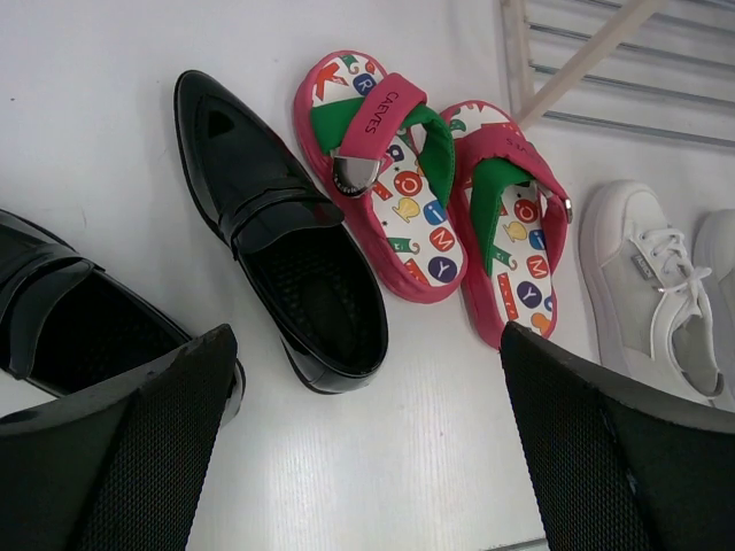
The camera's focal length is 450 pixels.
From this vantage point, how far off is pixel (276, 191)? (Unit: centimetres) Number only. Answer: 33.7
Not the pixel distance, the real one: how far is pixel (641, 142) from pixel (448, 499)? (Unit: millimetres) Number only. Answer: 476
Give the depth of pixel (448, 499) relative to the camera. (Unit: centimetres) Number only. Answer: 39.3
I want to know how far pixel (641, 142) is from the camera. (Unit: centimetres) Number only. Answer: 54.9
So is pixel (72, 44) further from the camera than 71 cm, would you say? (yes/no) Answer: No
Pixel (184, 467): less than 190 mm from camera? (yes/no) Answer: Yes
